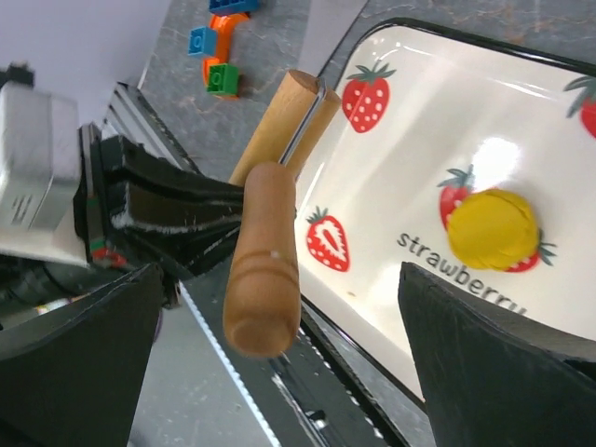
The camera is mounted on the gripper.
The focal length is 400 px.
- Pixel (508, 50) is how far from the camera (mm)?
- The depth is 295 mm.
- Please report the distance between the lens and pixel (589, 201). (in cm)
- Looks like 26.6 cm.
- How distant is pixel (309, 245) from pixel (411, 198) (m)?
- They're about 0.116 m apart.
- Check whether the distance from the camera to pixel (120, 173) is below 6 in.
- No.
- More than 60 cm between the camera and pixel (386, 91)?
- No.
